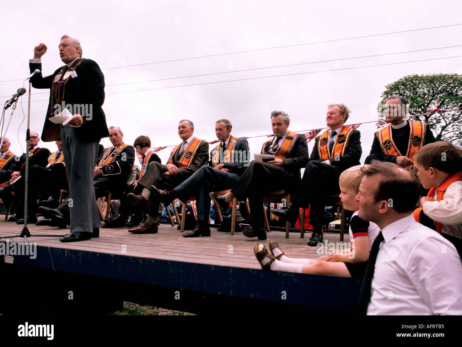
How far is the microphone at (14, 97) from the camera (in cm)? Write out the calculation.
Edge pixels: (3, 108), (25, 88)
Actual size across the line of sight: about 26.6 cm
Apparent size = sqrt((25 - 3)^2 + (108 - 88)^2) = 30 px
Focal length: about 360 px
Distance = focal length * actual size / apparent size = 360 * 26.6 / 30 = 319.2 cm
